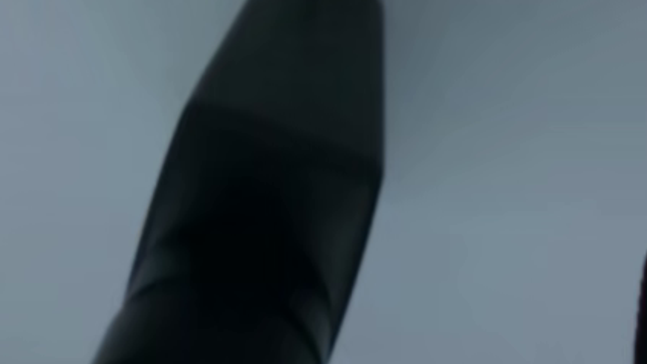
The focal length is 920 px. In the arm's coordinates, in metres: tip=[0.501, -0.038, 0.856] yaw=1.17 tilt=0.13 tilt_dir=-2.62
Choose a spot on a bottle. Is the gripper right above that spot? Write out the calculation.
Bottle: at (254, 216)
Spot straight below the gripper: (288, 300)
Error right in the picture ≈ -0.006 m
Error up in the picture ≈ 0.003 m
Picture right, in the arm's axes = (cos(yaw), sin(yaw)) = (cos(1.17), sin(1.17)) = (0.390, 0.921)
Picture up, in the arm's axes = (-sin(yaw), cos(yaw)) = (-0.921, 0.390)
Move = error right * picture right + error up * picture up = -0.006 * (0.390, 0.921) + 0.003 * (-0.921, 0.390) = (-0.005, -0.004) m
Goal = tip + move = (0.501, -0.038) + (-0.005, -0.004) = (0.496, -0.042) m
Distance to move = sqrt((-0.005)^2 + (-0.004)^2) = 0.006 m
Lined up (within 0.02 m)? 0.006 < 0.02, so yes
